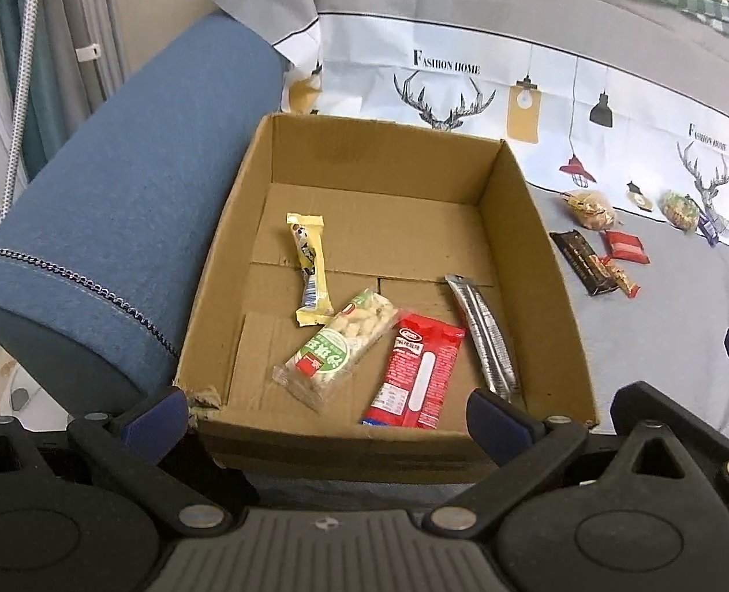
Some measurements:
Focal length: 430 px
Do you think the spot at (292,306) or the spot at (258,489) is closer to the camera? spot at (258,489)
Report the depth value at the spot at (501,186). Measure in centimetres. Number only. 46.4
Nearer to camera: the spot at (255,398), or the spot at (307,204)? spot at (255,398)
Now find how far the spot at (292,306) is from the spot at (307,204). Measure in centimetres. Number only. 14.7
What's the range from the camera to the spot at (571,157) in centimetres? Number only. 68.1
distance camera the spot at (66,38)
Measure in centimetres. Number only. 55.2
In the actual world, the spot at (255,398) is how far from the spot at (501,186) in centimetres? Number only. 34.6
